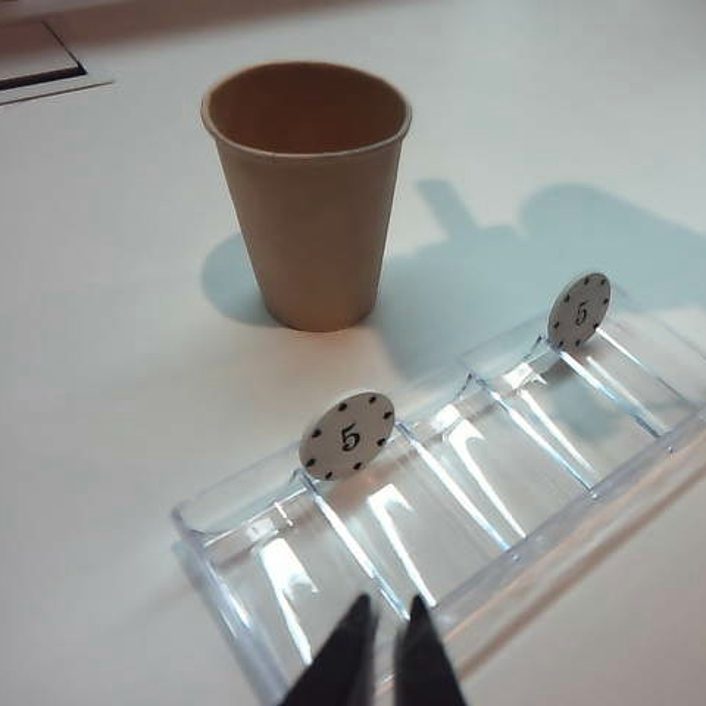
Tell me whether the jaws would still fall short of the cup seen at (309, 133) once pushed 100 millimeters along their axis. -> Yep
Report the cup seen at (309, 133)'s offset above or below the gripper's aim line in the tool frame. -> Move the gripper 24 millimeters up.
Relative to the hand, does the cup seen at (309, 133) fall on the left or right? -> Left, no doubt.
